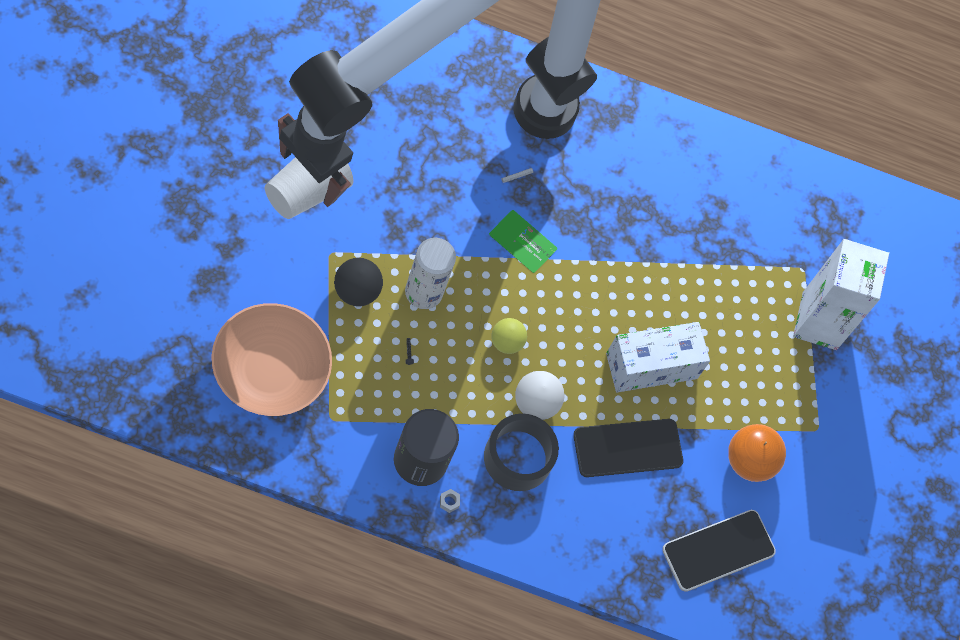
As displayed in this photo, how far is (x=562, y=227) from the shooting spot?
10.174 feet

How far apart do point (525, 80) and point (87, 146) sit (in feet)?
2.063

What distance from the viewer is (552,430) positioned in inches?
115.51

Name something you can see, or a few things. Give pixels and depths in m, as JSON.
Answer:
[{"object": "ball", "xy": [509, 336], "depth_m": 2.976}]

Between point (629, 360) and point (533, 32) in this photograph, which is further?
point (533, 32)

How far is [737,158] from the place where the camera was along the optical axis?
3.185 meters

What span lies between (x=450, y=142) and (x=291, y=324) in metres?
0.374

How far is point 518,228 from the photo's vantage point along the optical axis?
308.9 centimetres

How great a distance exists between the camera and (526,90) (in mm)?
3133

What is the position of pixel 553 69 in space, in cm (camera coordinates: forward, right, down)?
(299.7, 10.1, -34.4)

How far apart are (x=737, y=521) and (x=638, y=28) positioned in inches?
58.85

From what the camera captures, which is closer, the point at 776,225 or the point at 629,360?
the point at 629,360

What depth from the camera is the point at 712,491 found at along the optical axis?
298.9cm

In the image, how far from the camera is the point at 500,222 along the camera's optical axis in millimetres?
3088

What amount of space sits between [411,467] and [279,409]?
0.198m

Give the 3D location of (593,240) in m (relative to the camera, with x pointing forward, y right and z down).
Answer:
(3.101, 0.161, -0.113)

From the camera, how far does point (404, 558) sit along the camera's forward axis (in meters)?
3.750

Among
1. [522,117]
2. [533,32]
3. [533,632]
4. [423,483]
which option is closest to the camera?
[423,483]
